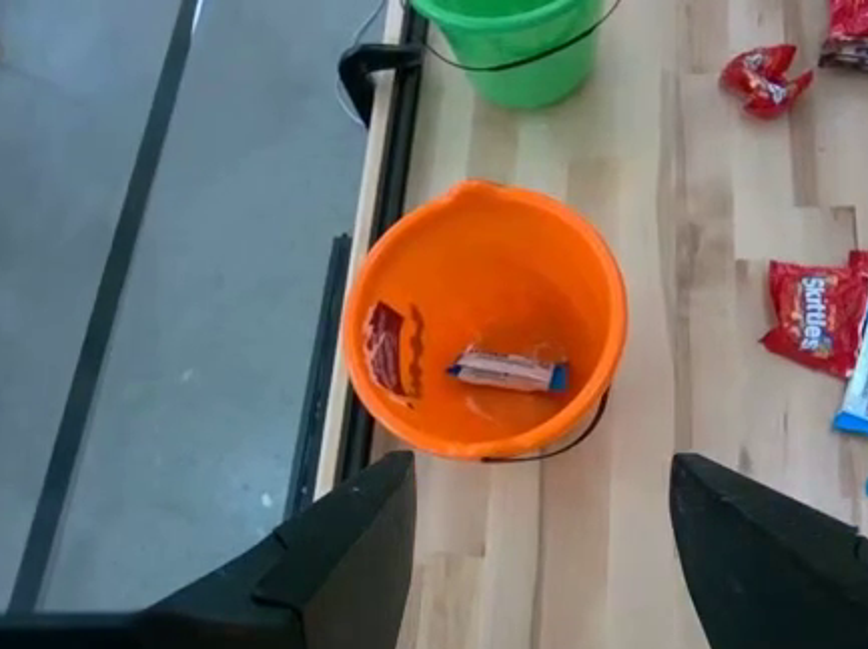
Between the orange pail and the red candy near column 816, row 293, which has the smaller pixel column number, counting from the image's left edge: the orange pail or the red candy near column 816, row 293?
the orange pail
If you resized a life-size image of the orange pail to match the actual dimensions of the red candy near column 816, row 293, would you be enlarging it?
no
The red candy near column 816, row 293 is smaller than the orange pail in real life: true or false?
true
Imagine looking back at the camera from the far side of the scene. Would the red candy near column 816, row 293 be on your right or left compared to the orange pail?
left
